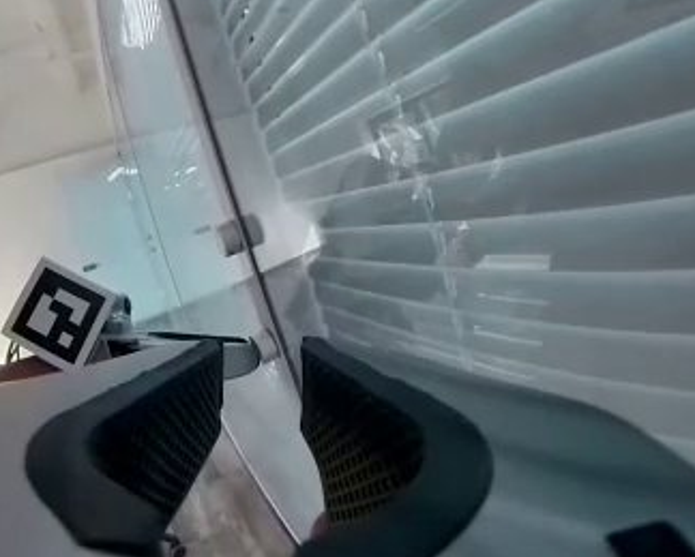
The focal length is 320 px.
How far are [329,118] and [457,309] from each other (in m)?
0.127

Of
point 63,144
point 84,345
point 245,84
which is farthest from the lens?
point 63,144

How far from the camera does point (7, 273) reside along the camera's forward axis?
2.737 meters

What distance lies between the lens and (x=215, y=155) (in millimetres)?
240

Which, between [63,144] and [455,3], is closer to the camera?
[455,3]

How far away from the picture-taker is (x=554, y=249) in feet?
0.384

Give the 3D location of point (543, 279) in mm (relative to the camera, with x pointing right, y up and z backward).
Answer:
(77, -4, -126)

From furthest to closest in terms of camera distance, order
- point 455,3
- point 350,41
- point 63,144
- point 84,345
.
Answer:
point 63,144 → point 84,345 → point 350,41 → point 455,3

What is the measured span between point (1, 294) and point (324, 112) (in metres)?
4.931

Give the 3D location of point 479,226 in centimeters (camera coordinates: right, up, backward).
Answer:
(5.7, 2.0, -13.9)

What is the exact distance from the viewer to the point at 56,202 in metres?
3.004

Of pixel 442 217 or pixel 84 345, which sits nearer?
pixel 442 217

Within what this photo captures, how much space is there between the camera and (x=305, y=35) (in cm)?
15.3

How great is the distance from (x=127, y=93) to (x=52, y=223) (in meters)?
3.819

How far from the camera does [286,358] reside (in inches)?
11.88

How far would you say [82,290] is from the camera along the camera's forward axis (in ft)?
0.594

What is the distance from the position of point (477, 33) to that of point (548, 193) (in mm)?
62

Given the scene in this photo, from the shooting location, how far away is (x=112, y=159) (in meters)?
3.378

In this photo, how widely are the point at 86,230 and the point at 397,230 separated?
456.2 cm

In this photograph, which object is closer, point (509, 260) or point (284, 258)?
point (509, 260)

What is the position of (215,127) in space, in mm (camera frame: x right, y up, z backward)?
(-109, 125, -234)

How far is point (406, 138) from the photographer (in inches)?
5.65

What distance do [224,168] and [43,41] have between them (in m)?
3.823
